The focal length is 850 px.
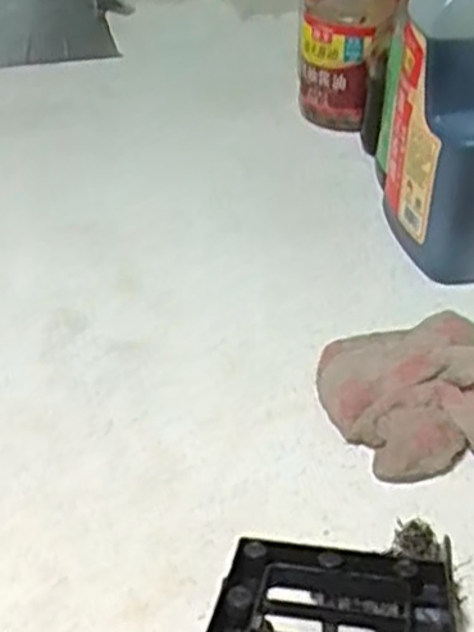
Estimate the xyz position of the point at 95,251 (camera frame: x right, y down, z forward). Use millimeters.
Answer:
(-121, -55, 721)

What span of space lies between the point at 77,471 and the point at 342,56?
0.524 m

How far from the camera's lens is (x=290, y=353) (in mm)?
613

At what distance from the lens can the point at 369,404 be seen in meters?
0.560

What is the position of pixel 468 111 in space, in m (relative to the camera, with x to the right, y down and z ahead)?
(0.172, -0.152, 0.636)

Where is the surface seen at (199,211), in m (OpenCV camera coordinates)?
(-0.035, -0.098, 0.790)

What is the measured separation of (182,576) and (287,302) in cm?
25.8

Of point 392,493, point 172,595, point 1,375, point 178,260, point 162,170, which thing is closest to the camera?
point 172,595

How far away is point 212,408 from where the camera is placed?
571mm

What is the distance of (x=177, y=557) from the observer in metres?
0.484

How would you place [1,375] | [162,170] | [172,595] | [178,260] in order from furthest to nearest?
[162,170]
[178,260]
[1,375]
[172,595]

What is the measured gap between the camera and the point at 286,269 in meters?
0.711

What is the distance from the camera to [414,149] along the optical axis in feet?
2.190

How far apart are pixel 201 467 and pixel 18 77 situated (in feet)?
2.240

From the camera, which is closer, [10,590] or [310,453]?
[10,590]

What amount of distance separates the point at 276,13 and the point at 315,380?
2.683ft

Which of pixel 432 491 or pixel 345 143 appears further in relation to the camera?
pixel 345 143

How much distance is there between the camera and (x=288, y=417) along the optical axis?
1.863 ft

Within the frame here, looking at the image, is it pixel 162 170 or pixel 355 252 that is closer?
pixel 355 252

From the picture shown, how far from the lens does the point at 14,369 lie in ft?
1.955

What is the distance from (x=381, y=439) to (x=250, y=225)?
287 mm

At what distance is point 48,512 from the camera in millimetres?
510

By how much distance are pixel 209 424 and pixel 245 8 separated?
84.1 centimetres
